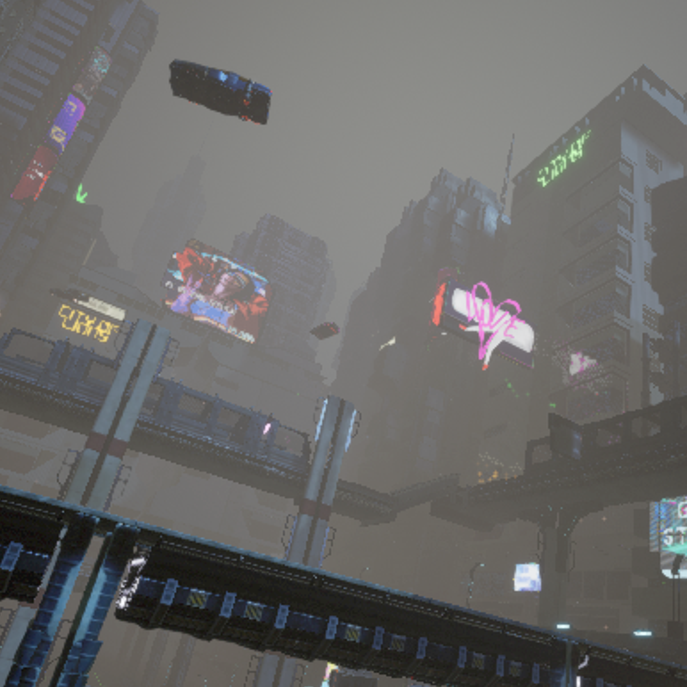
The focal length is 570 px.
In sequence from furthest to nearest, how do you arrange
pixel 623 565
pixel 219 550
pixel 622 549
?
pixel 622 549, pixel 623 565, pixel 219 550

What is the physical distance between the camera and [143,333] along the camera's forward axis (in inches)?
1501

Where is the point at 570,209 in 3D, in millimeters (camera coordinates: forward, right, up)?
(76948, 30537, 17349)

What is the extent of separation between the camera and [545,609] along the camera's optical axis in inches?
1447

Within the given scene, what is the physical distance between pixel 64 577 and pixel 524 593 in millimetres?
53953

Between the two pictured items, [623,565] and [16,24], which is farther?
[16,24]

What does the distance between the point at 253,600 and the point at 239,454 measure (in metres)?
25.9

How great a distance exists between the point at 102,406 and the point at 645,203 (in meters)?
66.3

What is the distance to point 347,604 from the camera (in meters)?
13.5

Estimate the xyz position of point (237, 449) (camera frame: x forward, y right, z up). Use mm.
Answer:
(39147, -7178, -7557)

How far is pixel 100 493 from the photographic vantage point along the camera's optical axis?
33451 millimetres

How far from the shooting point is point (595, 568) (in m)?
48.5

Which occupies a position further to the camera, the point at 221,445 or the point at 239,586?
the point at 221,445

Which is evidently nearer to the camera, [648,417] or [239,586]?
[239,586]

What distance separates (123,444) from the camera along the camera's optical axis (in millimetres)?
34988

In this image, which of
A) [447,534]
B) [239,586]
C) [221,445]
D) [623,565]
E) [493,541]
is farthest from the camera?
[447,534]

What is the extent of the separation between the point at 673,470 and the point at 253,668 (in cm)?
6248

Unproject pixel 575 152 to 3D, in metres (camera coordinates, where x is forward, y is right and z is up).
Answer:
(81.10, 32.59, 25.93)

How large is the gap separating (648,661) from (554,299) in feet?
191

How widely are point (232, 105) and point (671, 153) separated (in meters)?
71.7

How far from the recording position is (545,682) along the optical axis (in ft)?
50.3

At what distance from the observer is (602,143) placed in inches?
3014

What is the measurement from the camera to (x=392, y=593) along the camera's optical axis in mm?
14683
